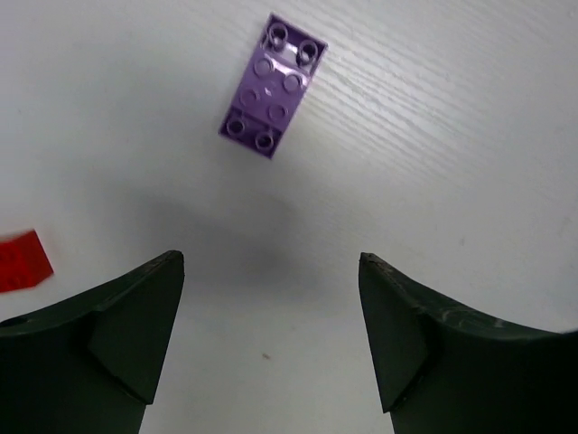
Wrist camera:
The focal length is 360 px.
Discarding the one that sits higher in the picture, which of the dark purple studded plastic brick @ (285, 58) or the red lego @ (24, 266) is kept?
the red lego

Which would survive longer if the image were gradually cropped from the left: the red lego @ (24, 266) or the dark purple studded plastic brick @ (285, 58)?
the dark purple studded plastic brick

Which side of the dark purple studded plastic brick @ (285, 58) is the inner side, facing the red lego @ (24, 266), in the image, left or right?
left

